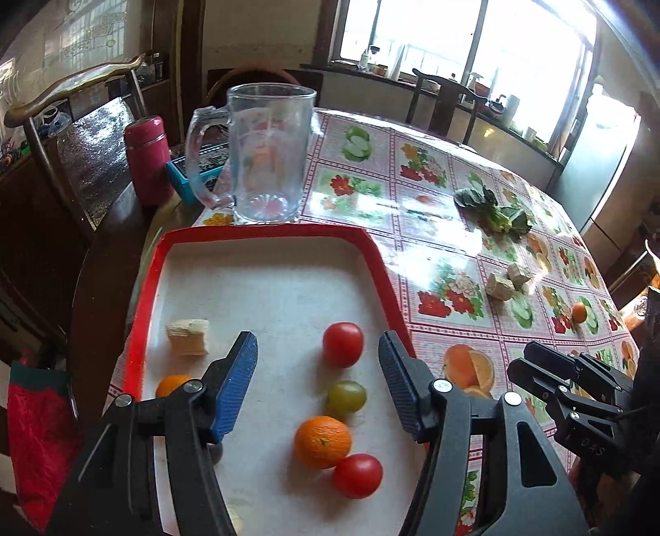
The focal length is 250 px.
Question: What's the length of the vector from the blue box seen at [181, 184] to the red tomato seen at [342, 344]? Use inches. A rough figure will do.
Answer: roughly 10 inches

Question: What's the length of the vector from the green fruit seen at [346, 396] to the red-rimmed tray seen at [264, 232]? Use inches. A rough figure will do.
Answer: roughly 6 inches

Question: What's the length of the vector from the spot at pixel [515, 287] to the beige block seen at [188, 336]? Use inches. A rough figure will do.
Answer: roughly 15 inches

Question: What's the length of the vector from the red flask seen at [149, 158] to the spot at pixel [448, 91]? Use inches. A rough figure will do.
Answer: roughly 58 inches

